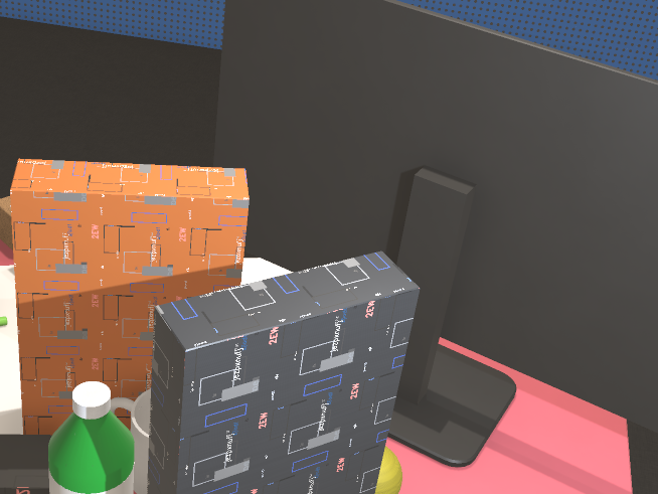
1. Which lies at a shorter distance from the camera: the bottle located at <92, 467> or the surface at <329, 130>?
the bottle located at <92, 467>
2. Give me the depth of the box located at <16, 473>. Roughly is fine.
approx. 0.91 m
3. distance from camera to the monitor located at <474, 197>? Roughly is fine.
approx. 0.97 m
